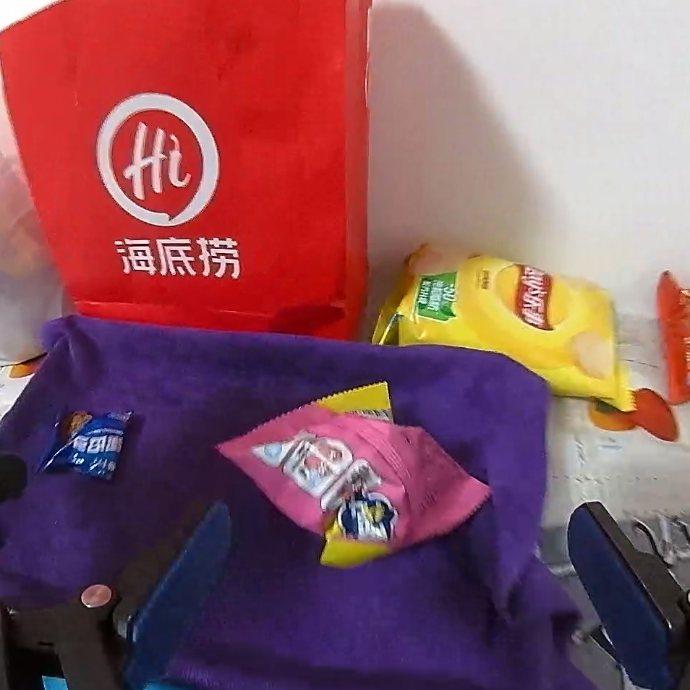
| grip width for the pink snack packet near 362,469 | 6 centimeters. |
| the red paper bag near 196,144–the blue snack packet near 91,444 distance | 19 centimeters. |
